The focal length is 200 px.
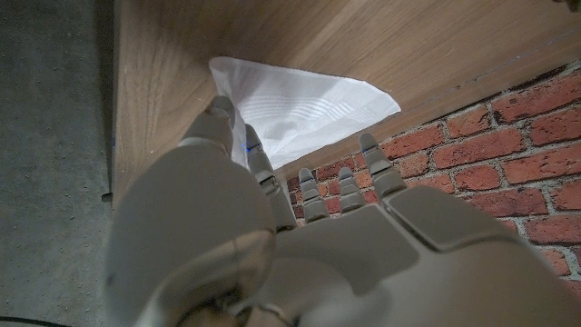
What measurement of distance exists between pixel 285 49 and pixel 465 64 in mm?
274

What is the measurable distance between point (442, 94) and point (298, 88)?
33.9 centimetres

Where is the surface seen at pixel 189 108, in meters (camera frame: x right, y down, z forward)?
(-0.087, -0.050, 0.182)

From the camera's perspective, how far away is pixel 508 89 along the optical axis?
0.490 metres

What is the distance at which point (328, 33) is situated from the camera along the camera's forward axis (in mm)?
143

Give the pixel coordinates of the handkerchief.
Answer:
(300, 104)

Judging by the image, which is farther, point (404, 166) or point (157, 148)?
point (404, 166)

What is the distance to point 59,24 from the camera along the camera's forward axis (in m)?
0.720

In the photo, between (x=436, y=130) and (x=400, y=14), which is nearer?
(x=400, y=14)

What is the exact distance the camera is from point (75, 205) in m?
0.647

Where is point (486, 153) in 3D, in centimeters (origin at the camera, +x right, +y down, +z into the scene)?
(52.4, -3.5, 52.8)

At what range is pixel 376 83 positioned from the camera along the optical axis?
24.5 centimetres

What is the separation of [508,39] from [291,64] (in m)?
0.274

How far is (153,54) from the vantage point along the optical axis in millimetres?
119

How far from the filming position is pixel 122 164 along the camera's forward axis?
0.264m

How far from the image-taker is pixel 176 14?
10.1 centimetres

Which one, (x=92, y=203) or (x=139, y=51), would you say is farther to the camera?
(x=92, y=203)

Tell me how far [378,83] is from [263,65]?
0.159 meters
